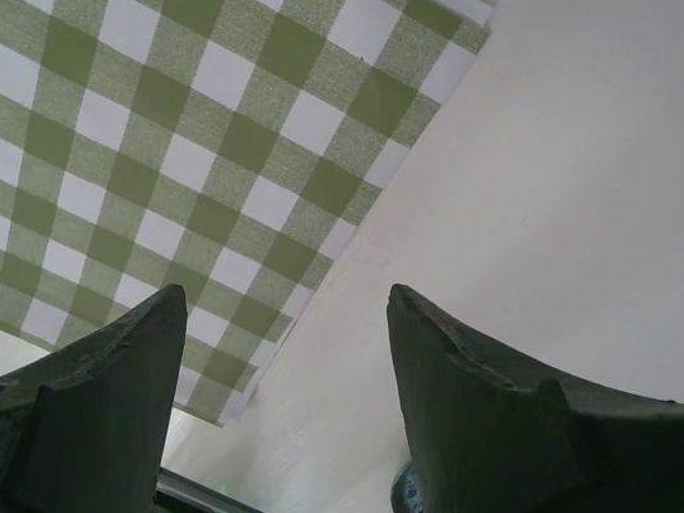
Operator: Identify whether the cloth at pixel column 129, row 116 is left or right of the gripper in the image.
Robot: Relative to the end effector, the cloth at pixel column 129, row 116 falls on the left.
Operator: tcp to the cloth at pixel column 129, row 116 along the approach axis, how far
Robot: Along the gripper's pointing direction, the cloth at pixel column 129, row 116 lies ahead of the fingertips by 0.125 m.
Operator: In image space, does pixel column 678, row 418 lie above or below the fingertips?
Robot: Pixel column 678, row 418 appears below the fingertips in the shot.
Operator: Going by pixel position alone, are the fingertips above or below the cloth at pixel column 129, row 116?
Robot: In the 2D image, the fingertips are below the cloth at pixel column 129, row 116.
